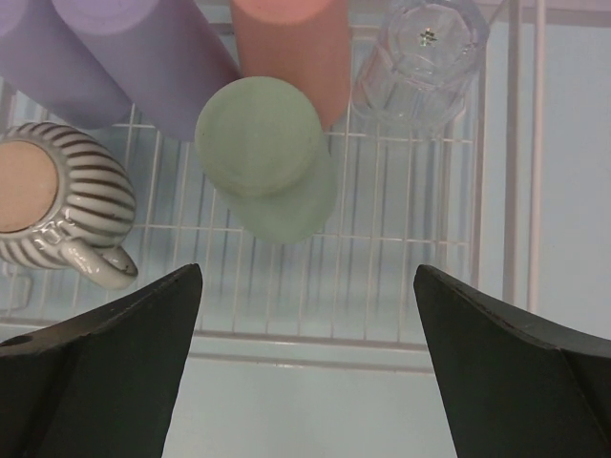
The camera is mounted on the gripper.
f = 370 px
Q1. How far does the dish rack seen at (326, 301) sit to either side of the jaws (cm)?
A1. 1.6 cm to the right.

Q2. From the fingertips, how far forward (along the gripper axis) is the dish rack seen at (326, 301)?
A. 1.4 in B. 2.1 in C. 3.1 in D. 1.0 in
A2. C

